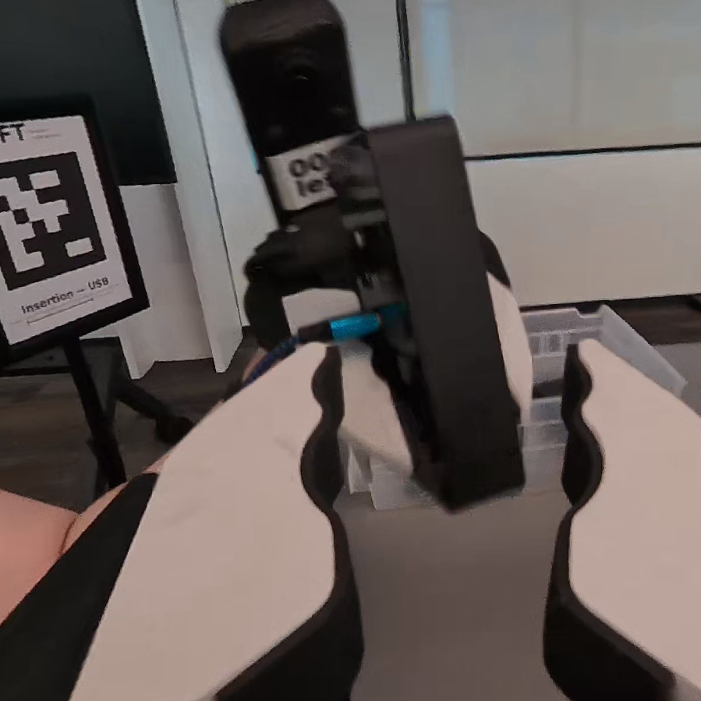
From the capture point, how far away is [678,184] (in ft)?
9.180

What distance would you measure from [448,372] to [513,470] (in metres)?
0.036

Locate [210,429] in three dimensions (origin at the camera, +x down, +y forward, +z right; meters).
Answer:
(0.013, 0.106, -0.021)

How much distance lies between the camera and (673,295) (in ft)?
9.736

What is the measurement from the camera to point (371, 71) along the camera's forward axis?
2826mm

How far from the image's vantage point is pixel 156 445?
2263mm

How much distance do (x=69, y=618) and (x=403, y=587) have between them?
0.422 metres

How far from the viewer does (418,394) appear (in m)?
0.176

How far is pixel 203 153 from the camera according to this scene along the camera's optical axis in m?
2.904

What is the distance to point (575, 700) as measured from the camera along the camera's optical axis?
70 mm

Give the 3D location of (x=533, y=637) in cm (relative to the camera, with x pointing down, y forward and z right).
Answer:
(19.6, 40.0, 12.5)

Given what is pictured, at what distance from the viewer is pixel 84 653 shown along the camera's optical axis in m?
0.072

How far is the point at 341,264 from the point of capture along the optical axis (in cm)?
24.9

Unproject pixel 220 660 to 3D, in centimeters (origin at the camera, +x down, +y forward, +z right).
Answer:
(3.3, 6.8, -1.3)
